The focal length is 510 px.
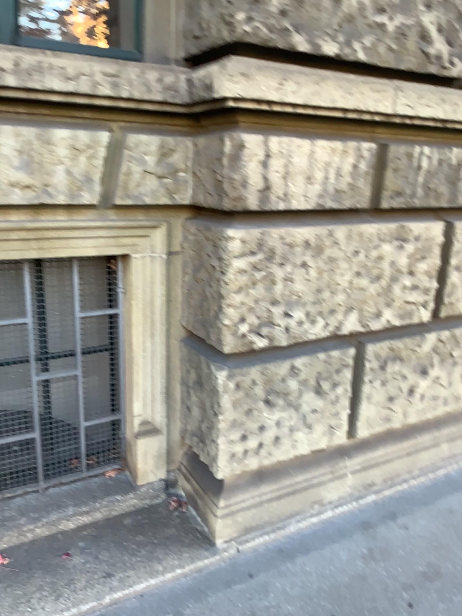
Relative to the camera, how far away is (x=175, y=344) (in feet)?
7.03

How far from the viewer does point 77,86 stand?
63.5 inches

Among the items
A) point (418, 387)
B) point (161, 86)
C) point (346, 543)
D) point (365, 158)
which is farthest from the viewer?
point (418, 387)

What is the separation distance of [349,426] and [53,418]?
1.27m

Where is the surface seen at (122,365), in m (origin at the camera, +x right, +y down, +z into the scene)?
(-0.45, 0.27, 2.14)

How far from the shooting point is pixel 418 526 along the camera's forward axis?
7.31 feet

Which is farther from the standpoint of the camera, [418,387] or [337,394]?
[418,387]

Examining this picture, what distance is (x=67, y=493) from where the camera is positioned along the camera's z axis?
2.12m

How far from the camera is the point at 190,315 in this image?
81.3 inches

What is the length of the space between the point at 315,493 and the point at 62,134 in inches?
69.0

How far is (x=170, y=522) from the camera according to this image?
2.11m

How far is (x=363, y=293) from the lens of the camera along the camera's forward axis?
206 cm

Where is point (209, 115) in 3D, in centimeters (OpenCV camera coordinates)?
(-8, -69, 188)

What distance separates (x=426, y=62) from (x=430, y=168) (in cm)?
40

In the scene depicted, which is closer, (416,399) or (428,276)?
(428,276)

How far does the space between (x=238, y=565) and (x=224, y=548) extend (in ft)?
0.28

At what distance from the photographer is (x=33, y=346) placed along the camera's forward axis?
6.50ft

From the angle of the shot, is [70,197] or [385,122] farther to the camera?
[385,122]

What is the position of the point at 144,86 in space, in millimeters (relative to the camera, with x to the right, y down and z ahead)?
(-287, -719, 1700)

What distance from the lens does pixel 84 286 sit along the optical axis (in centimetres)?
203

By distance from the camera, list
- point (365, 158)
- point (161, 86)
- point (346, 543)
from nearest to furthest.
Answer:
point (161, 86) → point (365, 158) → point (346, 543)

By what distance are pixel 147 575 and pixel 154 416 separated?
600mm

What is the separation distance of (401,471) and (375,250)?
115cm
